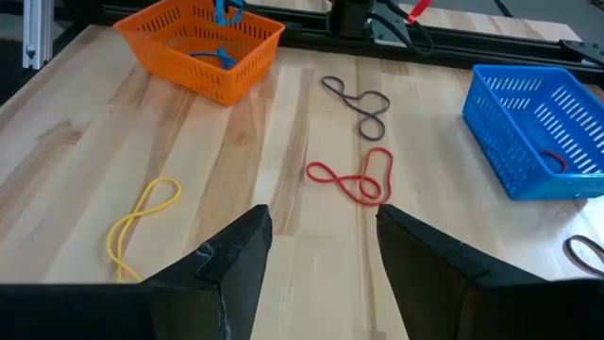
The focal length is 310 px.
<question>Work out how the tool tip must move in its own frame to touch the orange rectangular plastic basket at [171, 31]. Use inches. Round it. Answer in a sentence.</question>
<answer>Reaching the orange rectangular plastic basket at [171, 31] means the fingers travel 7 inches to the left, 3 inches up and 13 inches forward.</answer>
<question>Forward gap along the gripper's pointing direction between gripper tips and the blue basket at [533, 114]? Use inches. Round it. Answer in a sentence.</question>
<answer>The forward offset of the blue basket at [533, 114] from the gripper's fingertips along the gripper's pointing direction is 11 inches.</answer>
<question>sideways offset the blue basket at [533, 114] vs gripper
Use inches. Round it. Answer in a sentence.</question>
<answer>Compared with the fingertips, the blue basket at [533, 114] sits off to the side by 11 inches to the right.</answer>
